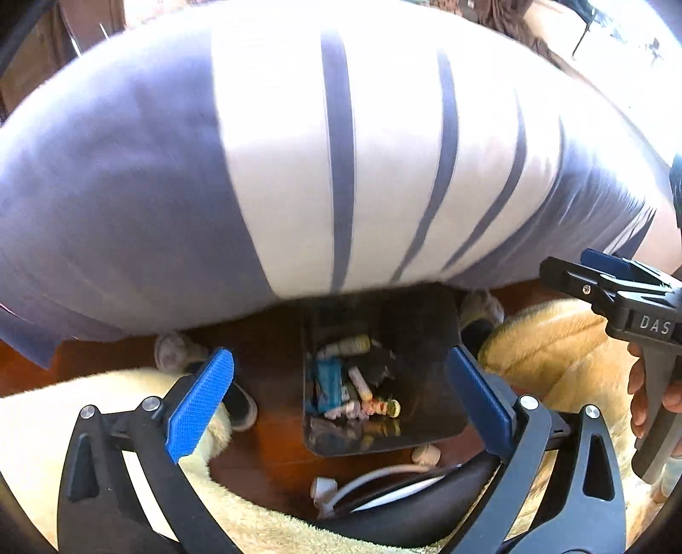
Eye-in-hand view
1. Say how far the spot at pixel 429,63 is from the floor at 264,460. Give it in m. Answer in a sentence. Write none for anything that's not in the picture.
The distance of the spot at pixel 429,63 from the floor at 264,460 is about 0.56m.
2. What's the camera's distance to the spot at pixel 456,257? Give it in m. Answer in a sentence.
The picture puts the spot at pixel 456,257 at a depth of 0.21m.
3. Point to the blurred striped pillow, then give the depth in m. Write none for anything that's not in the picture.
299,162, 0.10m
